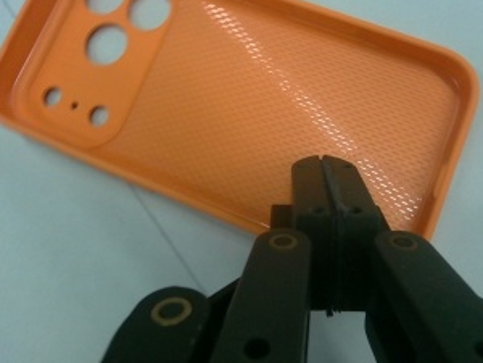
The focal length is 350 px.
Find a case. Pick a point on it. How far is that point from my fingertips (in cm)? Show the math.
Where the fingertips would meet: pixel (316, 189), depth ≈ 11.2 cm
Case: pixel (271, 79), depth ≈ 12.1 cm
Ahead = object depth − fingertip depth = 12.1 − 11.2 = 0.9 cm
Right of the fingertips ≈ -1.5 cm
Down from the fingertips ≈ -3.7 cm
Distance = √(ahead² + right² + down²) = √(0.9² + (-1.5)² + (-3.7)²) = 4.1 cm
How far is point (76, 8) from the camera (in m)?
0.133
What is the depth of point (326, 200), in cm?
8.0
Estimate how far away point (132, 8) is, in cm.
13.2
